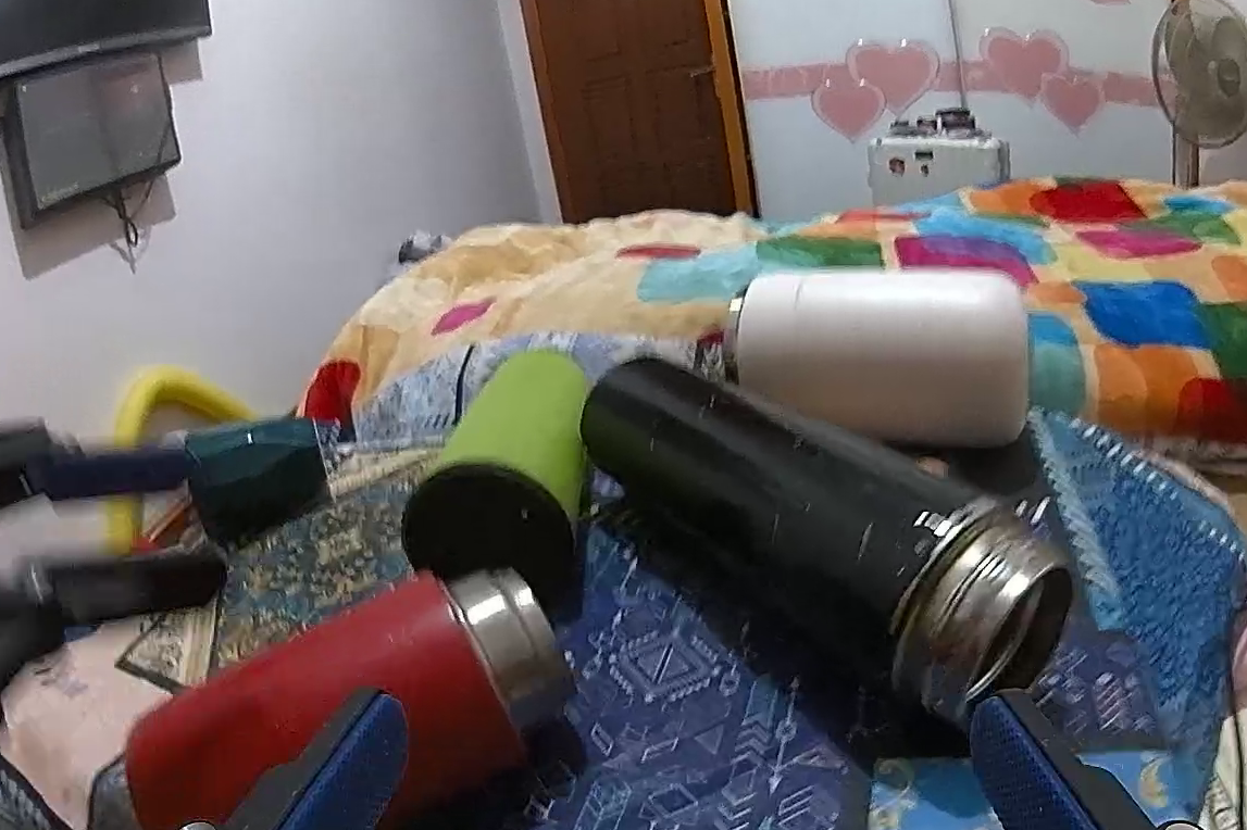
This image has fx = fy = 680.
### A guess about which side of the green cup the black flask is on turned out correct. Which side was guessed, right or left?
Right

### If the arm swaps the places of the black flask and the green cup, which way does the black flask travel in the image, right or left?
Left

